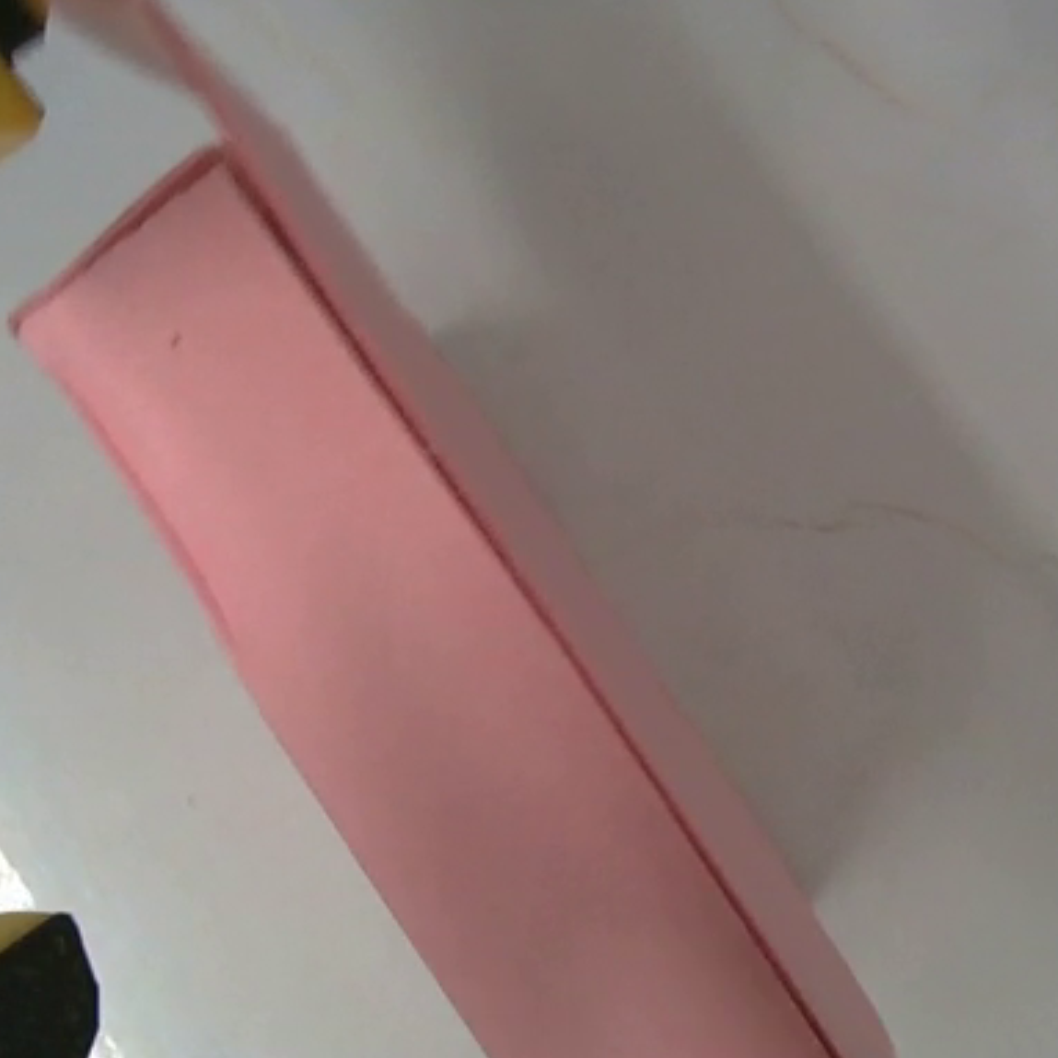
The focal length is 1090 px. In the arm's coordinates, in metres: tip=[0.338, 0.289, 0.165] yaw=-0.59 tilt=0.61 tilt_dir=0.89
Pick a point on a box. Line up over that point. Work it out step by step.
Box: pixel (446, 722)
Spot straight below the gripper: (600, 899)
Error right in the picture: about -0.019 m
Error up in the picture: about 0.022 m
Picture right, in the arm's axes = (cos(yaw), sin(yaw)) = (cos(-0.59), sin(-0.59)) = (0.831, -0.556)
Picture up, in the arm's axes = (-sin(yaw), cos(yaw)) = (0.556, 0.831)
Move = error right * picture right + error up * picture up = -0.019 * (0.831, -0.556) + 0.022 * (0.556, 0.831) = (-0.004, 0.029) m
Target = tip + move = (0.338, 0.289) + (-0.004, 0.029) = (0.334, 0.318) m
Distance to move = sqrt((-0.004)^2 + 0.029^2) = 0.029 m
Lined up already (within 0.02 m)? 0.029 >= 0.02, so no
